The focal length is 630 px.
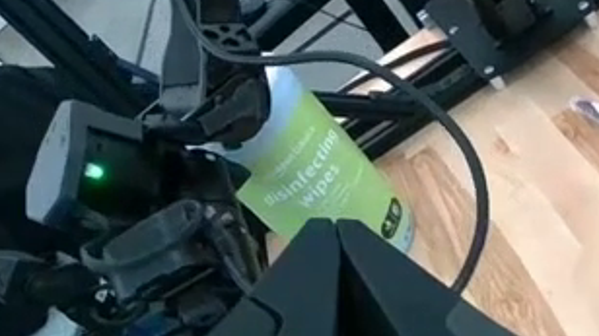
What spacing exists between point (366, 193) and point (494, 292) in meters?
0.131

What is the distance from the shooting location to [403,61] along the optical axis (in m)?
0.792

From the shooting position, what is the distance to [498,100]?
2.119ft

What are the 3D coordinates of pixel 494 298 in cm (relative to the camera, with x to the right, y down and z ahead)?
(15.0, 10.0, 49.8)

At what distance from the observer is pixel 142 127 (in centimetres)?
40.9

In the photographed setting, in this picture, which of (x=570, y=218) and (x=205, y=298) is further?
(x=570, y=218)

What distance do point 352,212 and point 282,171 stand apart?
8.0 cm

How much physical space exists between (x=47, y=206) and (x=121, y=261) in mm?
71

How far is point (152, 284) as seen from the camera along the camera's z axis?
0.343 metres

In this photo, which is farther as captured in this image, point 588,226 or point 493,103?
point 493,103

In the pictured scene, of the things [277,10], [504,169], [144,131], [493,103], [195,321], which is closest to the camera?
[195,321]

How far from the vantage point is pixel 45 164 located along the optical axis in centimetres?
39.6

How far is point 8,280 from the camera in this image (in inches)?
28.40

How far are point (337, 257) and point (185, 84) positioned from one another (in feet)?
1.176

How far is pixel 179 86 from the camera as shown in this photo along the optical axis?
0.436m

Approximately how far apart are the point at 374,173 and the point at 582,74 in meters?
0.218

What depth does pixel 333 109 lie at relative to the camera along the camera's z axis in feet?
2.189

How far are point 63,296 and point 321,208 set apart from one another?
0.403 meters

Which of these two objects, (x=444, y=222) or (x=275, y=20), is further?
(x=275, y=20)

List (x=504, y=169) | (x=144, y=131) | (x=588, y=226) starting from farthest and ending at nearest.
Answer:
(x=504, y=169) > (x=588, y=226) > (x=144, y=131)

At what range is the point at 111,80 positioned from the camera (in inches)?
23.99

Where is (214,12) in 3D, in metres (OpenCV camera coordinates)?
(-0.058, -0.106, 0.423)

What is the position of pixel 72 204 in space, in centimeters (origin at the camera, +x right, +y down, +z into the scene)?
(-13.3, 2.2, 36.7)
